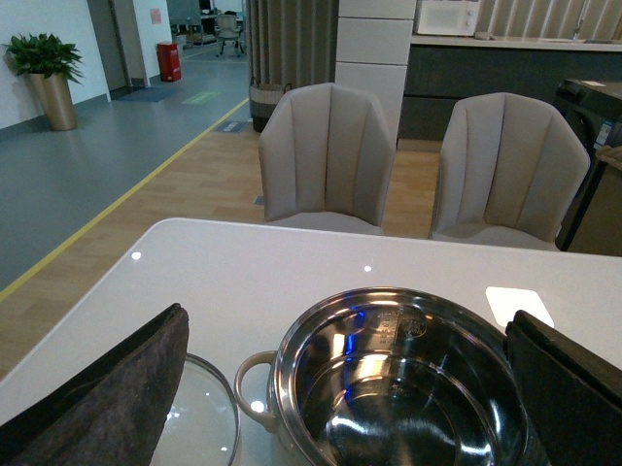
Input: Along the approach vector, what's the offset from the TCP to the pot at (387, 376)?
Output: 22.4 centimeters in the pointing direction.
Input: camera view, up or down, to get the fingers pointed at the pot at (387, 376)
Output: Head down to aim at the pot at (387, 376).
Input: Tell me whether the pot at (387, 376) is left or right of the end effector.
Output: Right, no doubt.
